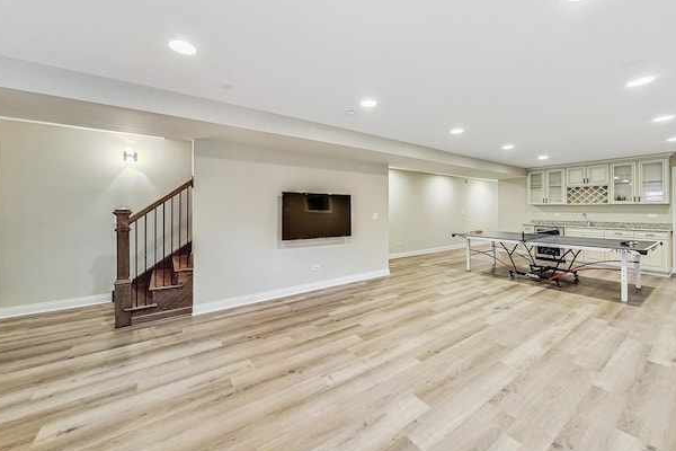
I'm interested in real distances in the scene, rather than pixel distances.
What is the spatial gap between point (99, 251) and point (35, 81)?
2.77 m

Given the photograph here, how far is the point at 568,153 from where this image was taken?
554cm

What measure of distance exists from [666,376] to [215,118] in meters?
4.63

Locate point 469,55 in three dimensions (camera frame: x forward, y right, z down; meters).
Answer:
(2.03, 0.99, -1.27)

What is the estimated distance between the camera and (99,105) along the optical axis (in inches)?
98.3

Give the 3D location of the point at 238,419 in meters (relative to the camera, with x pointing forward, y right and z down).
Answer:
(1.87, -0.65, 1.27)

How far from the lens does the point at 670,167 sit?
18.0 ft

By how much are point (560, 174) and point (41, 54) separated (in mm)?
9247

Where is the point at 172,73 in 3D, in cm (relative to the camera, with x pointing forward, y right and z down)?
(238, -139, -129)

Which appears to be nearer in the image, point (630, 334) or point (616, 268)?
point (630, 334)

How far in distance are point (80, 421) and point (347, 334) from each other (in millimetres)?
2130

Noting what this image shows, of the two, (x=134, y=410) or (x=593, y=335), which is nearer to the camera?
(x=134, y=410)

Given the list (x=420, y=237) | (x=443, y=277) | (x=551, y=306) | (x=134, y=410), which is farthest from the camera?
(x=420, y=237)

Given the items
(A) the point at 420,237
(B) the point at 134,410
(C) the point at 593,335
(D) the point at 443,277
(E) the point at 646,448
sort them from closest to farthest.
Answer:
(E) the point at 646,448 < (B) the point at 134,410 < (C) the point at 593,335 < (D) the point at 443,277 < (A) the point at 420,237

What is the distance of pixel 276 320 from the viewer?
11.4ft

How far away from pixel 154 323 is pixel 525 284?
18.5 feet

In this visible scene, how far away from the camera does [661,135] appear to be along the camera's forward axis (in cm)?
413

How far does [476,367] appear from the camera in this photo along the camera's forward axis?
2.39m

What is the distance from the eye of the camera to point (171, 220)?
4671 mm

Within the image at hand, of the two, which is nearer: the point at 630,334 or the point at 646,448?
the point at 646,448

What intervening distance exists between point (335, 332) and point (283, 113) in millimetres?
2584

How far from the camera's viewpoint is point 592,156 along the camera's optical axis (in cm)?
574

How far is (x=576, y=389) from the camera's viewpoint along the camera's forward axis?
2.07 metres
